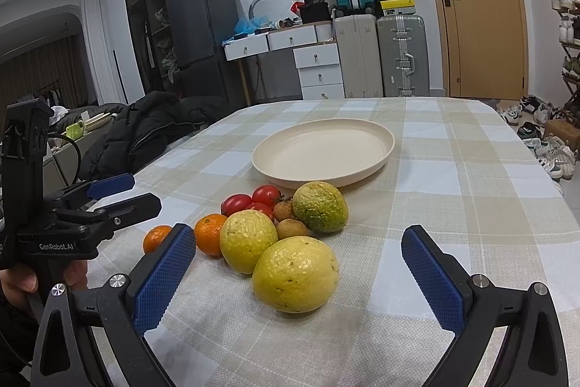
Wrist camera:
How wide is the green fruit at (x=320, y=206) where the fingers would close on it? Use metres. 0.053
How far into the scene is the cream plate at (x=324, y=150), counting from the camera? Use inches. 15.2
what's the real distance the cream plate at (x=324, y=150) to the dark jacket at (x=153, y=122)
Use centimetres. 70.9
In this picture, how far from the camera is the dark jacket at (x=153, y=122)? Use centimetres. 79.2
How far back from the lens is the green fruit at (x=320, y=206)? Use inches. 8.4
